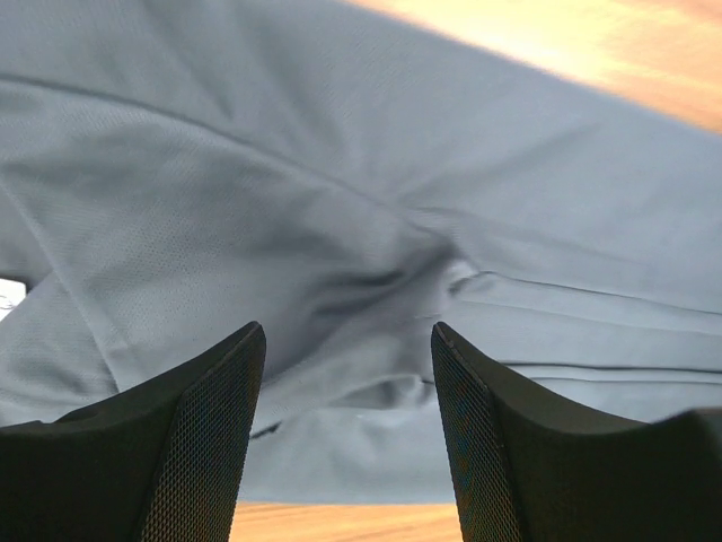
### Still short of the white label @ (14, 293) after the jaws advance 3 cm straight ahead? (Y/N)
N

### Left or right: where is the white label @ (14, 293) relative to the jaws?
left

